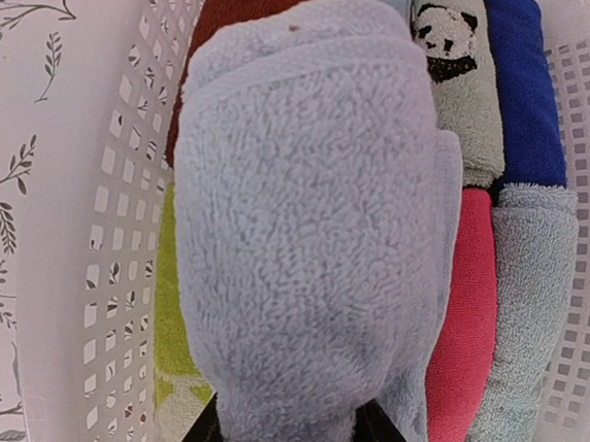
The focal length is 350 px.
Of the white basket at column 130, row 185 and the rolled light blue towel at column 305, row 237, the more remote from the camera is the white basket.
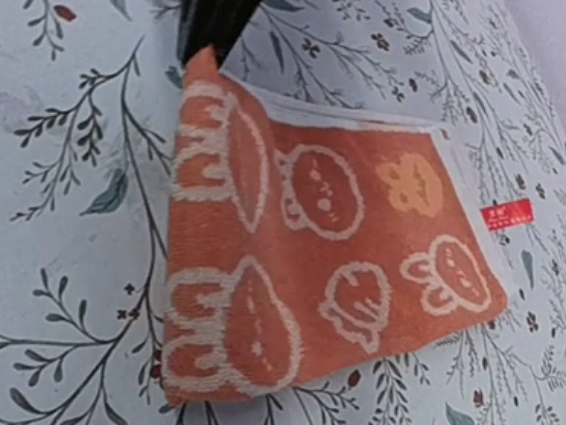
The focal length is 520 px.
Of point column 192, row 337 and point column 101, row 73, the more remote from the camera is point column 101, row 73.
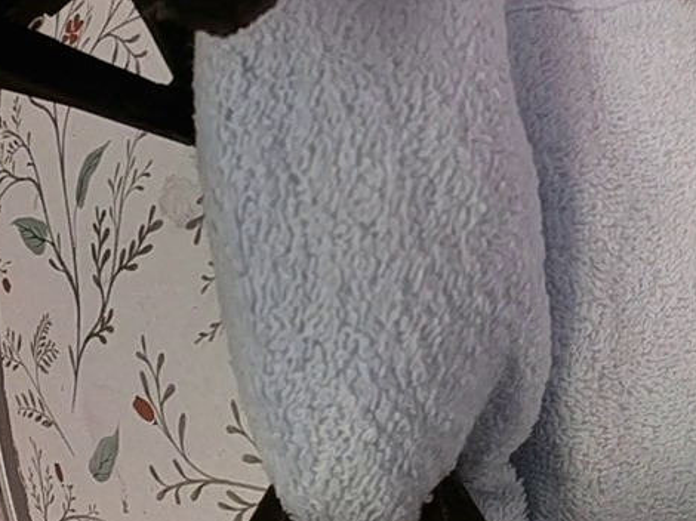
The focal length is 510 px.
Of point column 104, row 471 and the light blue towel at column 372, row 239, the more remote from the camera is point column 104, row 471.
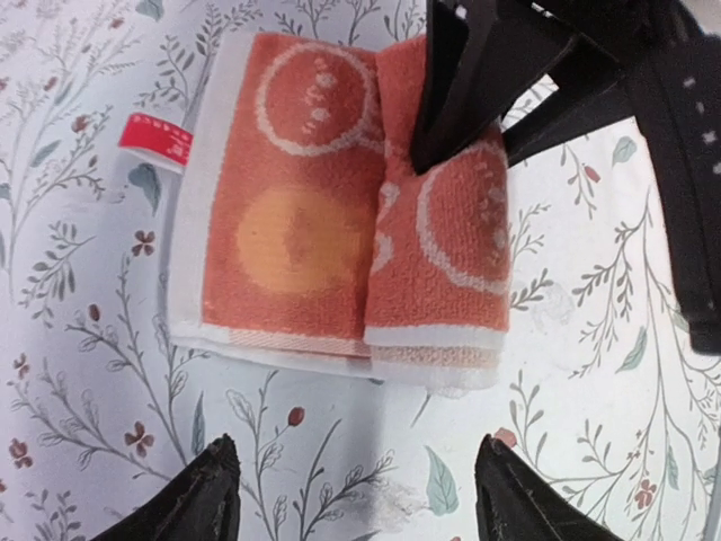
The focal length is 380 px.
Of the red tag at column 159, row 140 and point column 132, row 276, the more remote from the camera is point column 132, row 276.
